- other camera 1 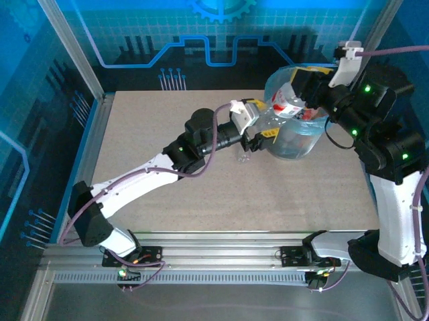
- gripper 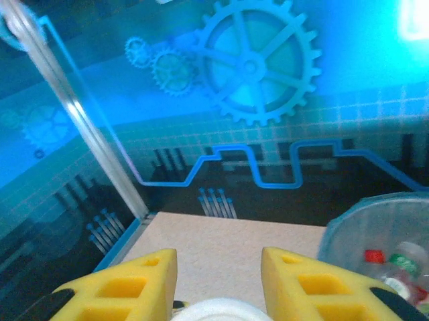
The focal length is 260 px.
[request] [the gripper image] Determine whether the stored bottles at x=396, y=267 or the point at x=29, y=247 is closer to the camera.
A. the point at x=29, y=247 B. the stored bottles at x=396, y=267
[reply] B
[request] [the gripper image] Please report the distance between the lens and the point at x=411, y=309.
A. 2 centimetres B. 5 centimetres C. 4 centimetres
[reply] B
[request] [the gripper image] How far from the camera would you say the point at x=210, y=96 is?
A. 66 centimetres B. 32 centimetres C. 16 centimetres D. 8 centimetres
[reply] A
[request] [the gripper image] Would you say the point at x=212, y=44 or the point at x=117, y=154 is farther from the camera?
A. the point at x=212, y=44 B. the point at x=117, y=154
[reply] B
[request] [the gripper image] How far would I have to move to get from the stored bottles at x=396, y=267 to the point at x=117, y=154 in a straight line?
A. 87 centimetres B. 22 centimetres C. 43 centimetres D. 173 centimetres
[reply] A
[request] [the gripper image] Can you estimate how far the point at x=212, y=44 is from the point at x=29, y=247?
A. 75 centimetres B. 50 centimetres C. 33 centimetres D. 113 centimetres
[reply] A
